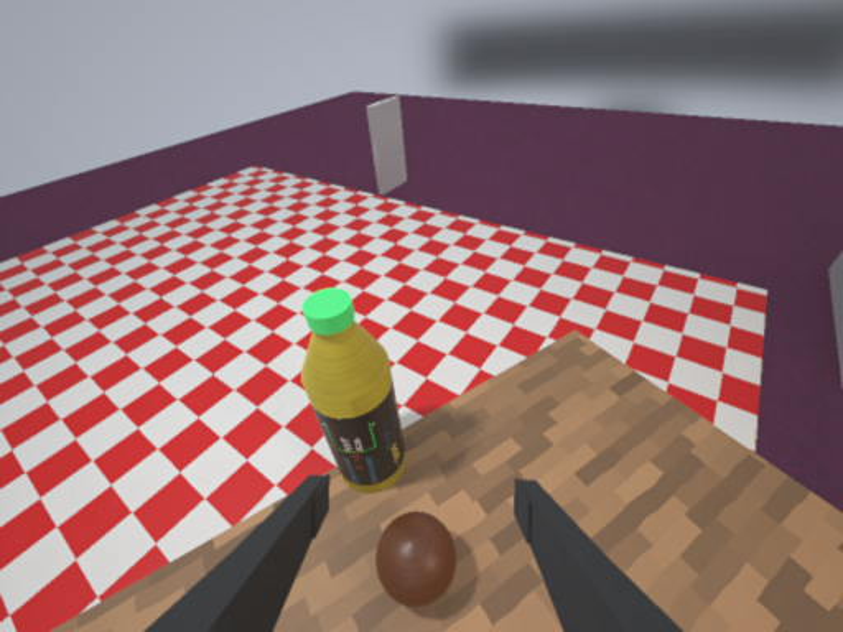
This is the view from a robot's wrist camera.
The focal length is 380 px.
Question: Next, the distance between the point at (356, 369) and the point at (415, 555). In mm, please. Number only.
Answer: 125

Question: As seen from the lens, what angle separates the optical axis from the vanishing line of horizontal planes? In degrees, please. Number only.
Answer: 40

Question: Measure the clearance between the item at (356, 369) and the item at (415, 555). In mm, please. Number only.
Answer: 40

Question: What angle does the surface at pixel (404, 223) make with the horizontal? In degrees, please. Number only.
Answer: 0

